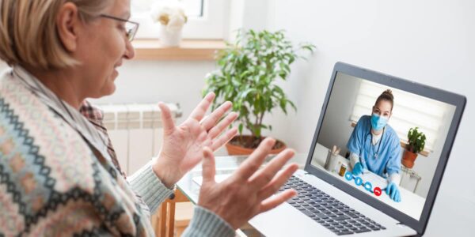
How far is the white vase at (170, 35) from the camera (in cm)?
256.8
